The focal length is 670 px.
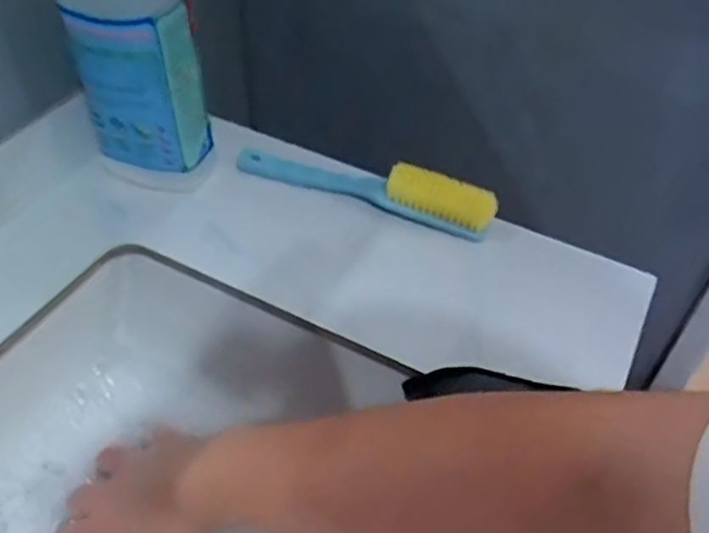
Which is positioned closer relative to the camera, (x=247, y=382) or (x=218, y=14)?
(x=247, y=382)

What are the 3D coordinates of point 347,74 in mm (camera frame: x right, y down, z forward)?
(-8, -200, 699)

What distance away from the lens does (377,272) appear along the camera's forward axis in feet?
1.722

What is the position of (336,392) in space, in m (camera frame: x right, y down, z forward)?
(-0.014, 0.094, 0.503)

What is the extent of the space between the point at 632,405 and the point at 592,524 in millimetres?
57

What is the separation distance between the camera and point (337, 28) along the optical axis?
2.218ft

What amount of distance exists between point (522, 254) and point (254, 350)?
22.7 centimetres

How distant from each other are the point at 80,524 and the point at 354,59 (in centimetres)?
48.5

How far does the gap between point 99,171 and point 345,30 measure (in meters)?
0.283

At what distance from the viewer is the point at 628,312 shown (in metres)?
0.508

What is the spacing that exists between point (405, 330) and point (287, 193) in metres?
0.167

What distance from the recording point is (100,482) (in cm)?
48.6

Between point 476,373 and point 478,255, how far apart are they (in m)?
0.117

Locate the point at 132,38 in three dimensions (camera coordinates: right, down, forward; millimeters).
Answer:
(-159, -163, 481)

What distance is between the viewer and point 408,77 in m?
0.684

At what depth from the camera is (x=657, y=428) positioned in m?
0.291

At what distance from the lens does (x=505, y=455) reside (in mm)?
309

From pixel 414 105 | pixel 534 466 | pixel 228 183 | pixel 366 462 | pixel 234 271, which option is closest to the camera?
pixel 534 466

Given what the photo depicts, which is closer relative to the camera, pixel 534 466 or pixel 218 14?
pixel 534 466

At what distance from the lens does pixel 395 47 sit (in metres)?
0.683

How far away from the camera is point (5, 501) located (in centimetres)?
48.1

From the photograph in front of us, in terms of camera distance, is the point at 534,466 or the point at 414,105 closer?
the point at 534,466

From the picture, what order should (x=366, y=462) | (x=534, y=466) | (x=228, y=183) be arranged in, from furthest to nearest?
(x=228, y=183), (x=366, y=462), (x=534, y=466)
